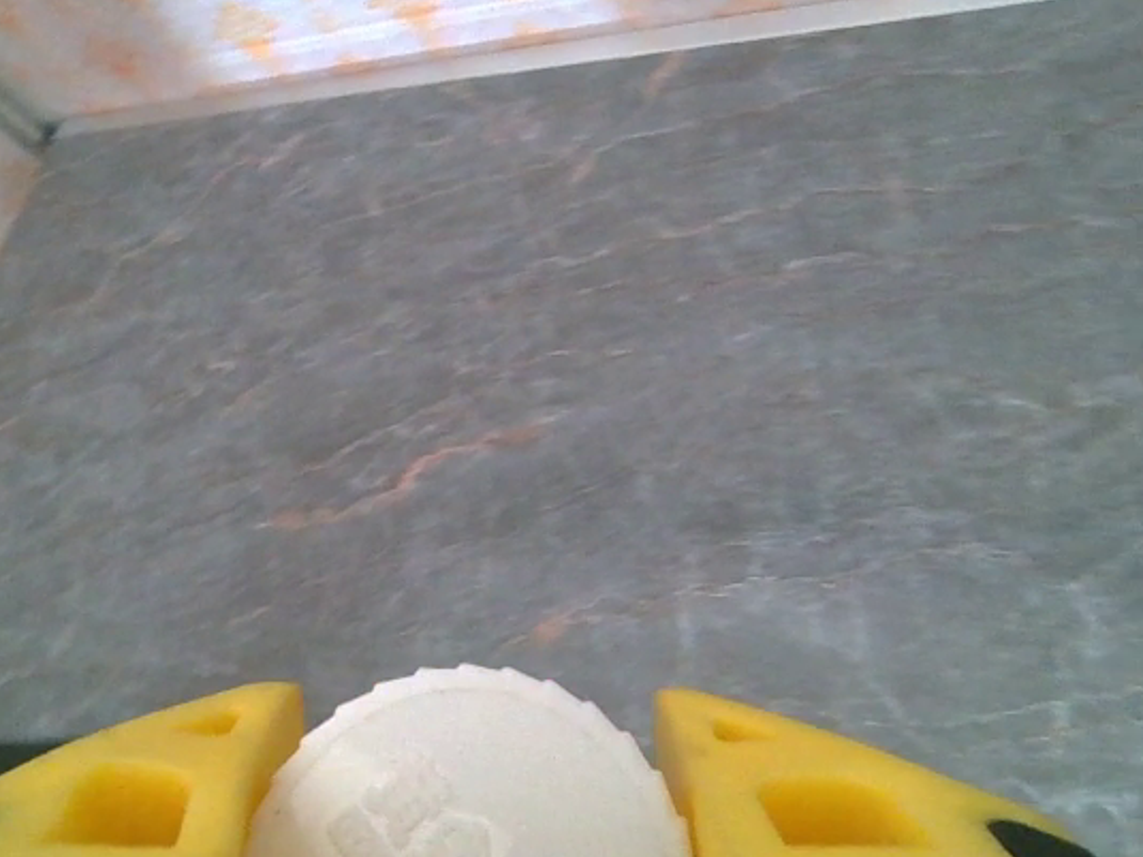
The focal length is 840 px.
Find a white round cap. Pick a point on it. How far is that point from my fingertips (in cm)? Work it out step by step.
Where the fingertips would meet: pixel (486, 728), depth ≈ 9.3 cm
White round cap: pixel (466, 800), depth ≈ 7.6 cm
Forward = object depth − fingertip depth = 7.6 − 9.3 = -1.7 cm
Right of the fingertips ≈ -0.2 cm
Down from the fingertips ≈ 0.0 cm
Distance = √(forward² + right² + down²) = √((-1.7)² + (-0.2)² + 0.0²) = 1.7 cm
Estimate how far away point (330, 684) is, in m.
0.414
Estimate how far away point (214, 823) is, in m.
0.063
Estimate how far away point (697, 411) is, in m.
0.396
